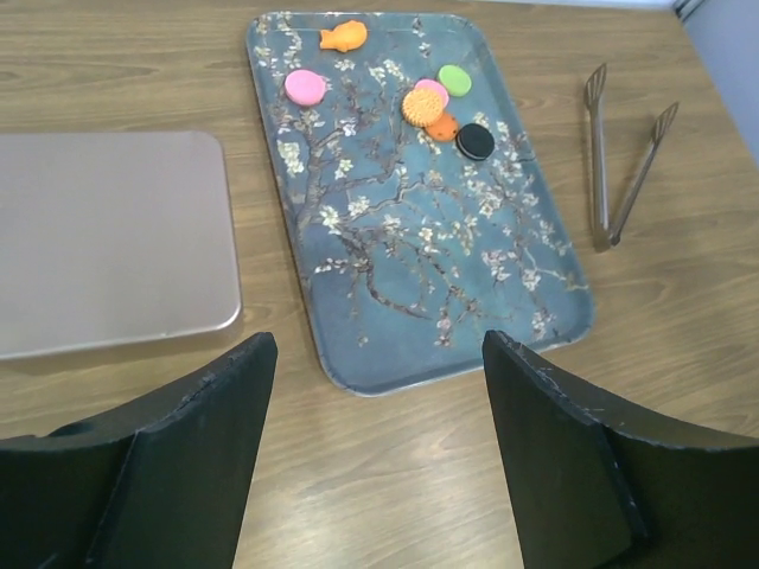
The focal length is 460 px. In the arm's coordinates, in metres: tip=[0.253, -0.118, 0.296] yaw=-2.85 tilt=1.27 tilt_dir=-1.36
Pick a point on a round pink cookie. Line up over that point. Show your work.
Round pink cookie: pixel (304, 85)
Going straight down, the gripper lands at: (300, 423)
Gap right in the image ≈ -0.020 m
Gap up in the image ≈ 0.360 m
Image right, in the arm's axes = (cos(yaw), sin(yaw)) = (cos(-2.85), sin(-2.85)) = (-0.958, -0.287)
Image up, in the arm's axes = (-sin(yaw), cos(yaw)) = (0.287, -0.958)
Move = gap right * image right + gap up * image up = -0.020 * (-0.958, -0.287) + 0.360 * (0.287, -0.958) = (0.122, -0.339) m
Target = tip + move = (0.253, -0.118) + (0.122, -0.339) = (0.375, -0.457) m
Distance to move = sqrt(0.122^2 + (-0.339)^2) = 0.360 m
Already lined up (within 0.02 m)? 0.360 >= 0.02, so no
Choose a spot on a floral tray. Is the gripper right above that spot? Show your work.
Floral tray: pixel (428, 248)
Going straight down, the gripper lands at: (300, 423)
Gap right in the image ≈ 0.123 m
Gap up in the image ≈ 0.180 m
Image right, in the arm's axes = (cos(yaw), sin(yaw)) = (cos(-2.85), sin(-2.85)) = (-0.958, -0.287)
Image up, in the arm's axes = (-sin(yaw), cos(yaw)) = (0.287, -0.958)
Move = gap right * image right + gap up * image up = 0.123 * (-0.958, -0.287) + 0.180 * (0.287, -0.958) = (-0.066, -0.208) m
Target = tip + move = (0.253, -0.118) + (-0.066, -0.208) = (0.187, -0.326) m
Distance to move = sqrt((-0.066)^2 + (-0.208)^2) = 0.218 m
Lined up (within 0.02 m)? 0.218 >= 0.02, so no
